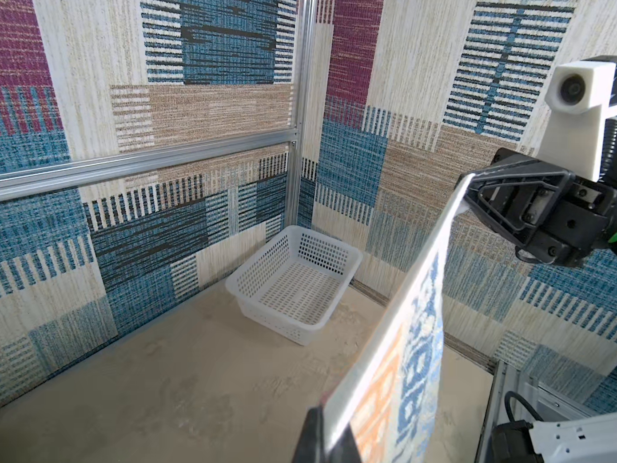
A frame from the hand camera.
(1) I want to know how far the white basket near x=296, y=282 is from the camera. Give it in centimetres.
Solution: approximately 91 centimetres
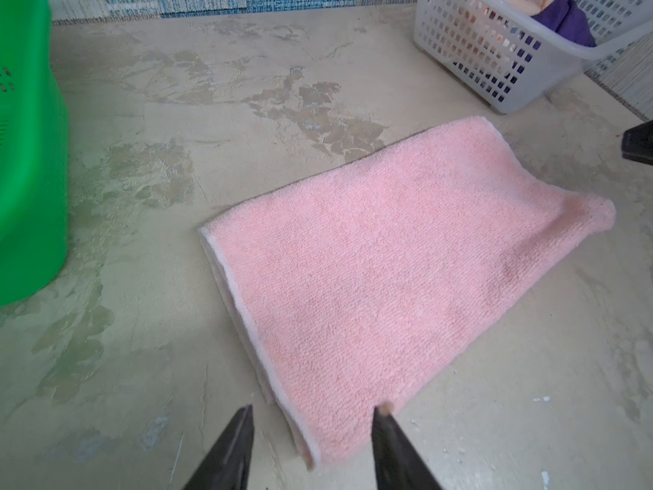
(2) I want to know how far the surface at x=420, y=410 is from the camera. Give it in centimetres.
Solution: approximately 21 centimetres
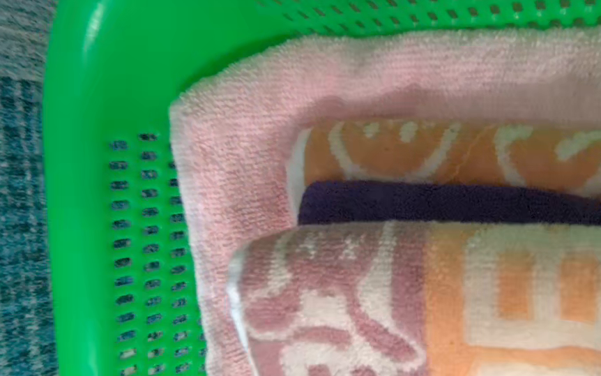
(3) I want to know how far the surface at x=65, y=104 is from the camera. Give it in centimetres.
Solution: approximately 18 centimetres
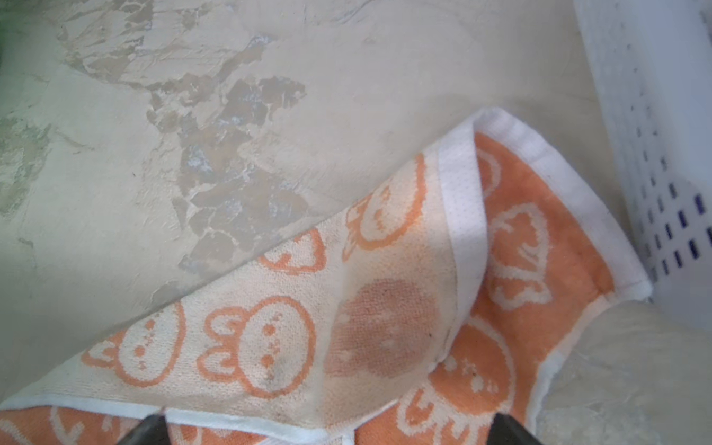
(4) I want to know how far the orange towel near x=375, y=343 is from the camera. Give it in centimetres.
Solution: approximately 19 centimetres
